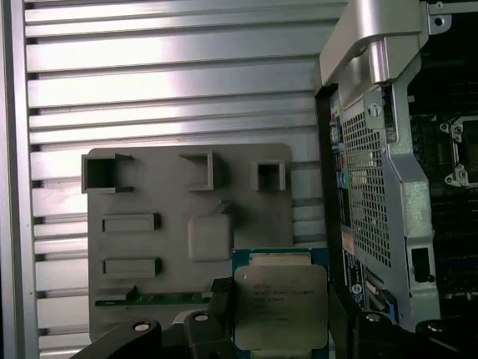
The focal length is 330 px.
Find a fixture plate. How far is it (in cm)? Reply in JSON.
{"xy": [162, 209], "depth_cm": 35.4}
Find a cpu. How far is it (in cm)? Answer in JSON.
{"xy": [280, 304], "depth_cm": 14.9}
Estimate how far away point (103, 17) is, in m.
0.37
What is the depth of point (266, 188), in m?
0.35
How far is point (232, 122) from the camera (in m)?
0.37
